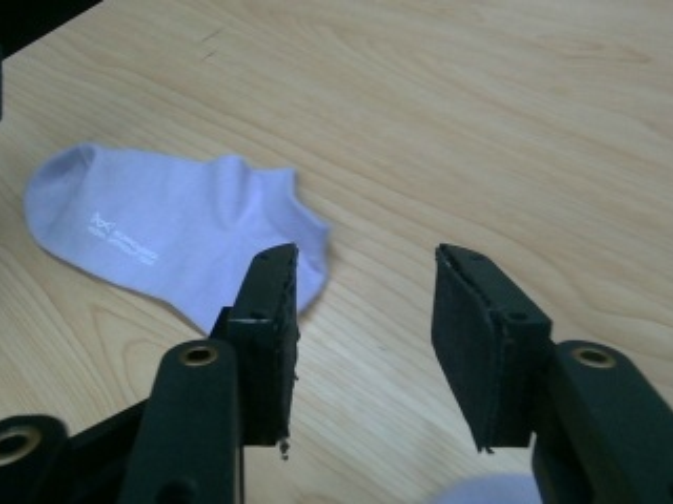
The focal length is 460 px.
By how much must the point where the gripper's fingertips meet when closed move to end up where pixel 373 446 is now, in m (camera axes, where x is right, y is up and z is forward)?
(0.006, -0.060, 0.043)

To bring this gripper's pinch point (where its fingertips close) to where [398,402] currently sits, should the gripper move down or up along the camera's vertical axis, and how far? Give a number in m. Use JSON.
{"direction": "down", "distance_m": 0.047}

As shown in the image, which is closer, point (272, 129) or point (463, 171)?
point (463, 171)

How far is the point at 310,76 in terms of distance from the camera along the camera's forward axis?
286 mm

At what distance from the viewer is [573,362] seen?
67 mm

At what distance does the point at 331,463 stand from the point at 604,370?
0.367ft

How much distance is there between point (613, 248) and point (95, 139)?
0.289 metres

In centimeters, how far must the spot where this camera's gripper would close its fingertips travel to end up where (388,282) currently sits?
8.1

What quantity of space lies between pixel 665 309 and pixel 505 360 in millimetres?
136

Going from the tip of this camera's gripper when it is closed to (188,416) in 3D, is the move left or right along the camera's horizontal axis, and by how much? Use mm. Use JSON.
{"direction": "left", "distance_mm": 25}

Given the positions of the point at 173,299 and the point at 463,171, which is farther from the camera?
the point at 463,171

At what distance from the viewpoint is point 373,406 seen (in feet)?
0.535

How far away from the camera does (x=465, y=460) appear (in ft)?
0.488

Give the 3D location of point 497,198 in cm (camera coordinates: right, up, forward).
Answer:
(7.3, 2.4, 20.9)

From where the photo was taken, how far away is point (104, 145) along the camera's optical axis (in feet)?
0.911

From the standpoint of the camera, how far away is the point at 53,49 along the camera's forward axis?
364 mm

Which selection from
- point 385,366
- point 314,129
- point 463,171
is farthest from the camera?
point 314,129

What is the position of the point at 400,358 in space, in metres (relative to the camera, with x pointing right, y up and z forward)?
(0.024, -0.040, 0.172)

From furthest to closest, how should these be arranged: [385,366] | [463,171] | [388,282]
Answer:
[463,171], [388,282], [385,366]

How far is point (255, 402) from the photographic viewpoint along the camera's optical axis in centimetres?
7.4

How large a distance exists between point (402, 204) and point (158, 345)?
0.410 ft

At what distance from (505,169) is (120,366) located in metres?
0.193

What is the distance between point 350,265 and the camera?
0.655ft

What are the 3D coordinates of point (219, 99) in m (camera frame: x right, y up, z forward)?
(-0.074, 0.096, 0.287)

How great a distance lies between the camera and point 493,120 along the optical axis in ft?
0.786

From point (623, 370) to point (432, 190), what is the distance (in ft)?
0.523

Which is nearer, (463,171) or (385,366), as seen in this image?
(385,366)
